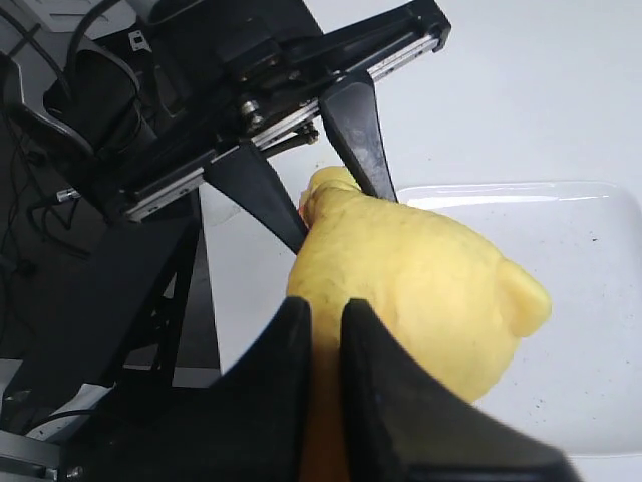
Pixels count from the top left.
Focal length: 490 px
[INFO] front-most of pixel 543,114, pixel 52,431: Pixel 52,431.
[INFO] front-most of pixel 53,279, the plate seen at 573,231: The plate seen at 573,231.
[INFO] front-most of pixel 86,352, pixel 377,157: Pixel 377,157.
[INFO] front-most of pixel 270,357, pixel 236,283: Pixel 270,357.
